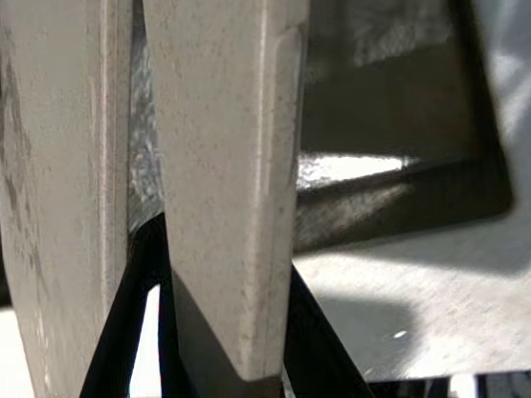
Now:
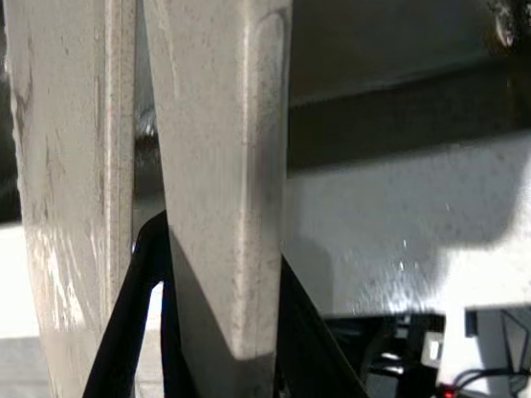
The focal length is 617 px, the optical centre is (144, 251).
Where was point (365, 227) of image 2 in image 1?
[346, 304]
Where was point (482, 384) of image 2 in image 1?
out of view
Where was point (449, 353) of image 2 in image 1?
out of view
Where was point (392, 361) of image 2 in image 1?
out of view
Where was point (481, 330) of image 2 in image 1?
out of view
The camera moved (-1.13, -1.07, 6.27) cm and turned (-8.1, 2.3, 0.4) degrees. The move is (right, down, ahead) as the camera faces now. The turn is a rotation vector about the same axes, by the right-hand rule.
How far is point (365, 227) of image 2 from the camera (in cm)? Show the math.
Same point in image 1: (346, 304)
Lens distortion: small
Corrected for the turn = (346, 304) rotated by (8.1, -2.3, -0.4) degrees = (319, 215)
Disparity in x = 319 − 365 = -46 px
Pixels from centre = 319 − 144 = 175 px
Depth = (focal length × move right − pixels from centre × move ahead) ÷ disparity = (617 × (-1.13) − 175 × 6.27) ÷ (-46) = (-697.21 − 1097.25) ÷ (-46) = -1794.46 ÷ (-46) = 39.0 cm
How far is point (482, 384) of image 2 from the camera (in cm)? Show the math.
Same point in image 1: out of view, so can't triangulate
Depth by eye ≈ 105.7 cm
